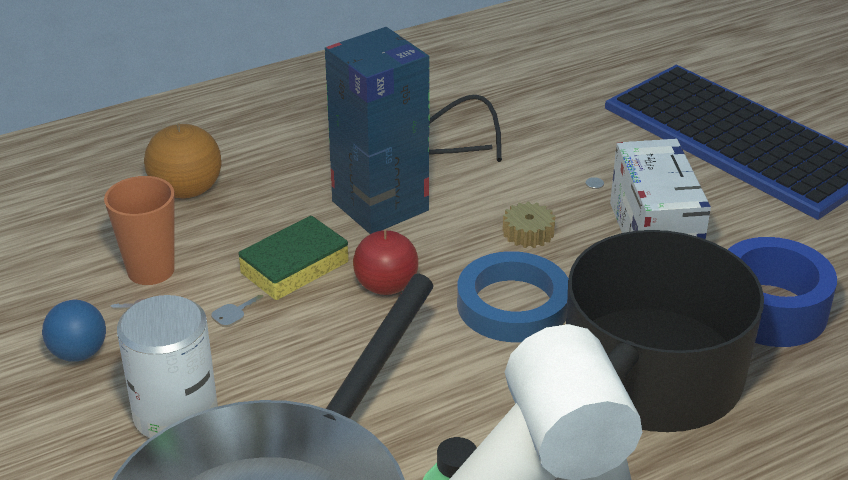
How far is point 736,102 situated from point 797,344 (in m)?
0.410

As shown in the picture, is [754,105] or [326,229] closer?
[326,229]

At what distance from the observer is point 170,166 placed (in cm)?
138.3

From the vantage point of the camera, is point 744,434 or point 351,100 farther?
point 351,100

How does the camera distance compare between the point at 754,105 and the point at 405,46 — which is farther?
the point at 754,105

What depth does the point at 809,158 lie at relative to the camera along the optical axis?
147.1 cm

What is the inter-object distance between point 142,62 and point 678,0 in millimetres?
1451

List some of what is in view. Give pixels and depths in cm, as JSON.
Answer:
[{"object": "box", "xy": [657, 189], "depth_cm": 131.0}, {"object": "keyboard", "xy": [740, 138], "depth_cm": 150.4}]

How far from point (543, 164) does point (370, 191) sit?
0.237 meters

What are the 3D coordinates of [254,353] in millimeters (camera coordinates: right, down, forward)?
(-158, 106, 1234)

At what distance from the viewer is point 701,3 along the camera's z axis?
1798 millimetres

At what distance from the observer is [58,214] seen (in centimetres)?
140.9

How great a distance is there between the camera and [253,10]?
3.085 m

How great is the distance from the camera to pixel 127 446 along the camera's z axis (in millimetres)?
1140

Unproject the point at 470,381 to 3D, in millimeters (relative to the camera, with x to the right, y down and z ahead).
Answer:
(42, 129, 1205)

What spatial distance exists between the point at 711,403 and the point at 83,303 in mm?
569

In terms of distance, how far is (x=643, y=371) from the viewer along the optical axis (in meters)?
1.114

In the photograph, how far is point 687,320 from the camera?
1.267 m
